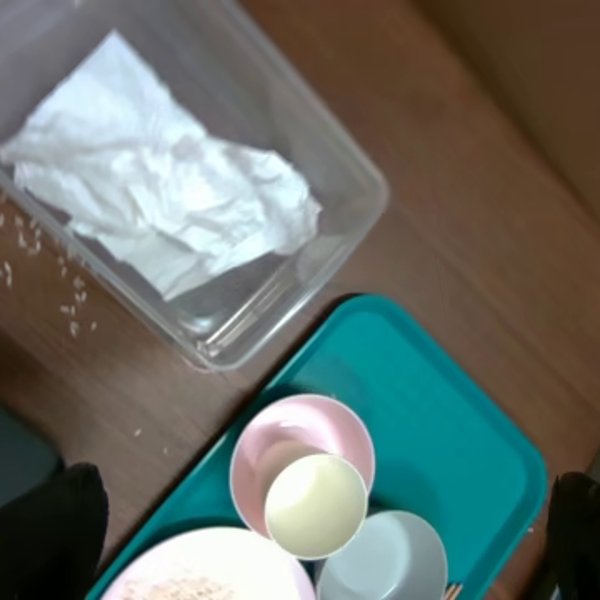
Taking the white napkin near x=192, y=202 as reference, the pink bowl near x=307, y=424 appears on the right side in the photo.
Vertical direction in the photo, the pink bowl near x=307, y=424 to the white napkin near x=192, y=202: up.
